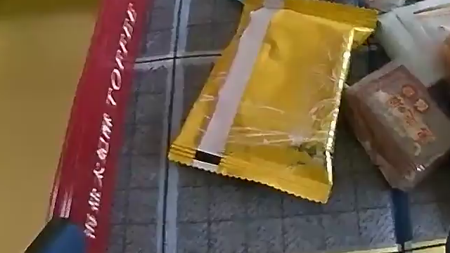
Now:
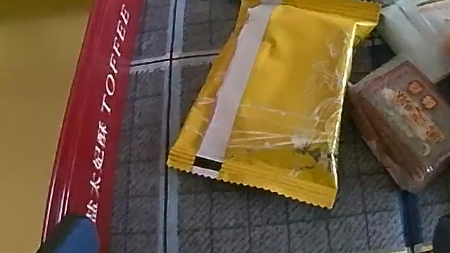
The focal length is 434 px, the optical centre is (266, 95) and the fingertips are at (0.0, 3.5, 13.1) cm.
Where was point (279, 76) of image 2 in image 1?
[278, 77]
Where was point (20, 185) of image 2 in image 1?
[22, 176]
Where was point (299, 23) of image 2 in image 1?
[299, 27]
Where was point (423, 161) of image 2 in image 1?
[414, 160]
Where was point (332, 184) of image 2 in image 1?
[327, 181]
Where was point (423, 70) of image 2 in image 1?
[417, 75]
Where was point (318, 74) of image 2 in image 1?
[316, 75]
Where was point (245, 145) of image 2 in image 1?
[244, 141]
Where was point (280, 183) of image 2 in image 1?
[276, 178]
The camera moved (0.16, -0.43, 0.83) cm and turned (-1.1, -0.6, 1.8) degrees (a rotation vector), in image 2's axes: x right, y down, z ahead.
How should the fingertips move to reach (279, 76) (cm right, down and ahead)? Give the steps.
Same point in image 1: (278, 77)
Lens distortion: small
Without the rotation = (278, 77) rotated by (1.1, 0.6, -1.8) degrees = (282, 68)
Shift in y = 68 − 76 = -8 px, too small to triangulate
Depth ≈ 18.9 cm
Right of the camera = (x − centre x) × depth / focal length = (279 − 266) × 18.9 / 434 = 0.6 cm
Down from the camera = (y − centre y) × depth / focal length = (76 − 95) × 18.9 / 434 = -0.8 cm
From the fingertips = (right, down, depth) − fingertips = (0.6, -0.8, 18.9) − (0.0, 3.5, 13.1) = (0.6, -4.3, 5.8) cm
Is that point where the fingertips would close? no
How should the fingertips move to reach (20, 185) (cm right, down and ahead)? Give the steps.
Same point in image 1: (22, 176)
Lens distortion: too large to triangulate
Depth ≈ 19.1 cm
Right of the camera ≈ -12.5 cm
Down from the camera ≈ 4.6 cm
From the fingertips = (right, down, depth) − fingertips = (-12.5, 4.6, 19.1) − (0.0, 3.5, 13.1) = (-12.5, 1.1, 6.0) cm
Is that point where the fingertips would close? no
